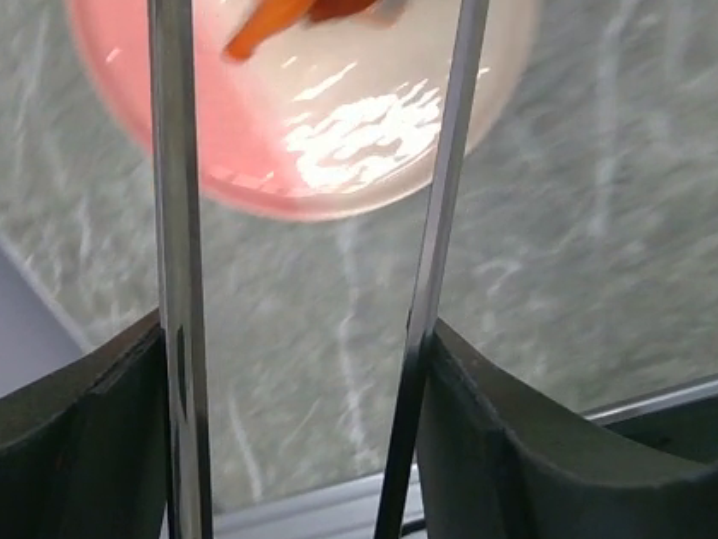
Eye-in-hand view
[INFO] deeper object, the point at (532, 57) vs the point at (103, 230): The point at (103, 230).
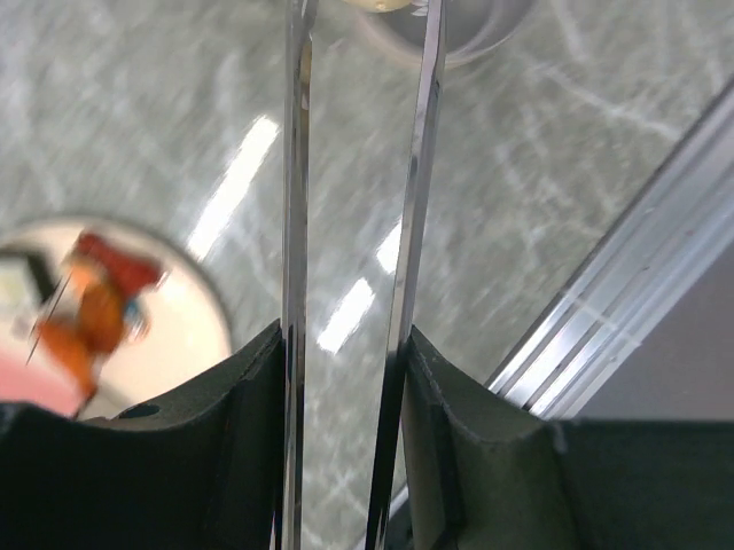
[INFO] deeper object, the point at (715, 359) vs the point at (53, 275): The point at (715, 359).
